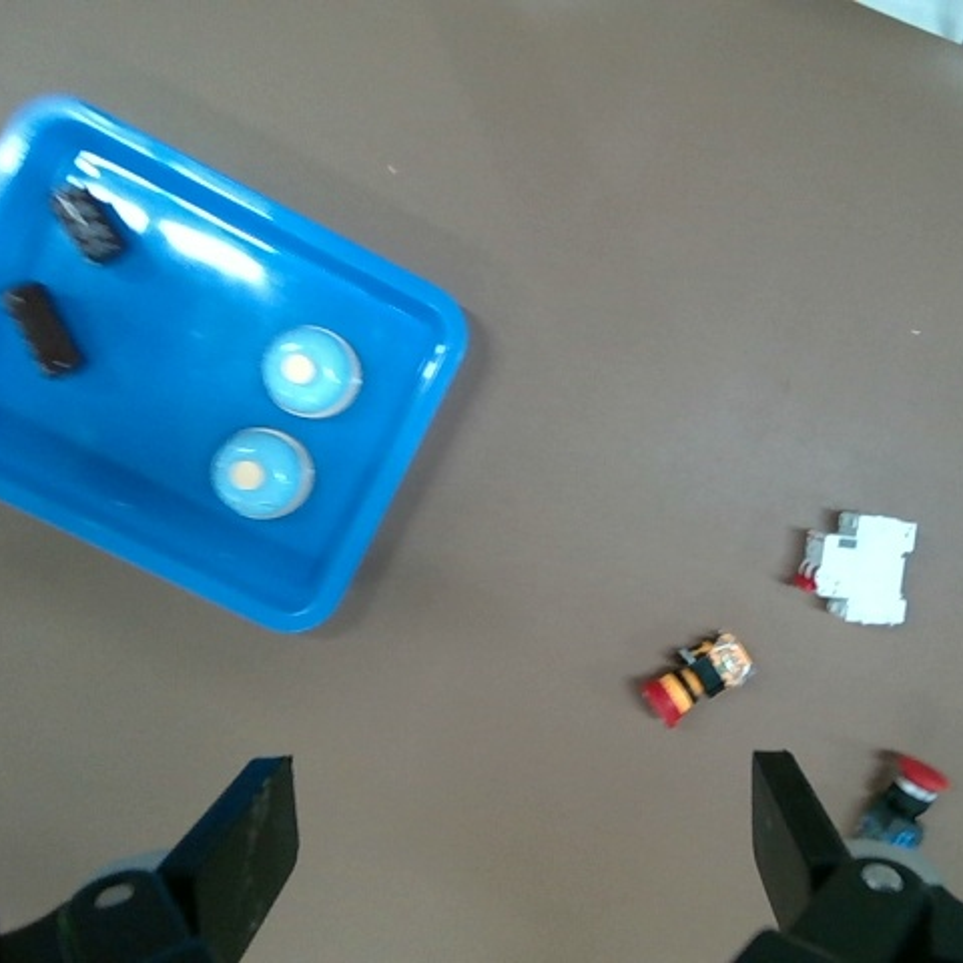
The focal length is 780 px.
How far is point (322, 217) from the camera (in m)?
0.554
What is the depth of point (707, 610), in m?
0.585
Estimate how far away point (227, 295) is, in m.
0.551
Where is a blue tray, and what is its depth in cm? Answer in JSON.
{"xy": [99, 450], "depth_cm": 55.2}
